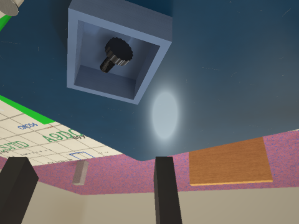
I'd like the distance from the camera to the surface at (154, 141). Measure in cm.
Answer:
Somewhere near 44.3 cm.
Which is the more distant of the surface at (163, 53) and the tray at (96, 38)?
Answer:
Farther: the tray at (96, 38)
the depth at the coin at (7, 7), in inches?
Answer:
I'd say 8.0 in.
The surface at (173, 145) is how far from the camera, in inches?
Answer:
17.9 in.
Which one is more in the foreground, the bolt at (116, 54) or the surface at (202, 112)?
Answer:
Looks like the bolt at (116, 54).
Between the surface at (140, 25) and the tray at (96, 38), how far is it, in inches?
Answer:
The distance is about 2.6 in.
